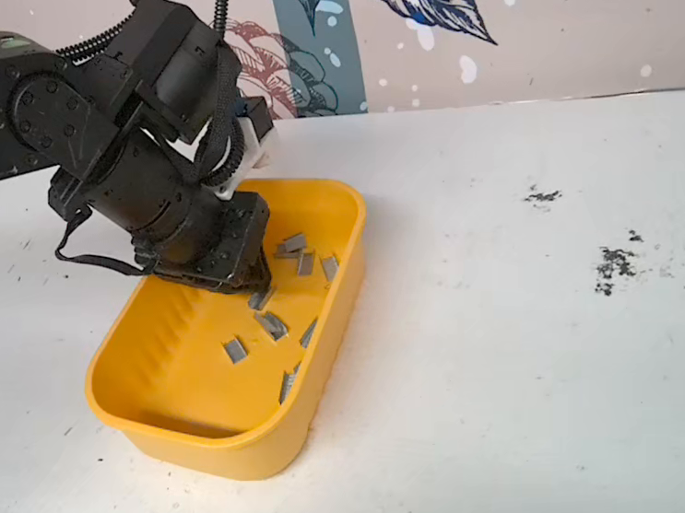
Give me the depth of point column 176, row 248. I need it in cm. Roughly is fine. 41 cm
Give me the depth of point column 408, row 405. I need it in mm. 436 mm
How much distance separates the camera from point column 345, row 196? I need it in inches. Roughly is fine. 20 in
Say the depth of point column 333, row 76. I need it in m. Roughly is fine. 0.73 m
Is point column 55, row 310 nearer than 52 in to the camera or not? Yes
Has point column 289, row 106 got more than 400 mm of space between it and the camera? Yes
